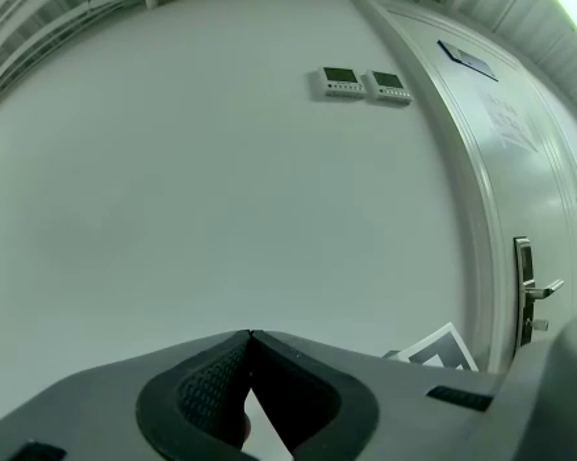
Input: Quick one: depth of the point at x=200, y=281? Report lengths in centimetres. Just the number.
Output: 26.9
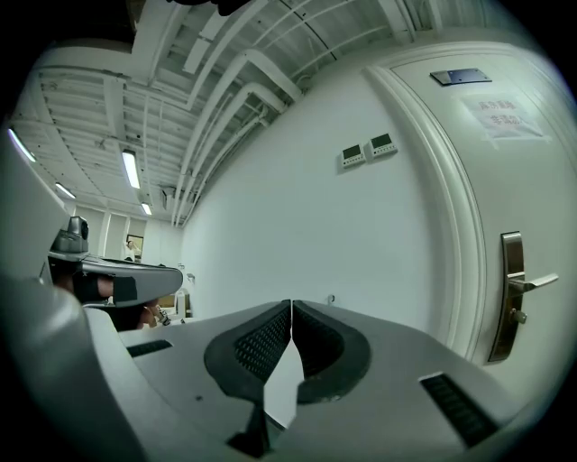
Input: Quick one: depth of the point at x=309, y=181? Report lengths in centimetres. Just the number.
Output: 59.2
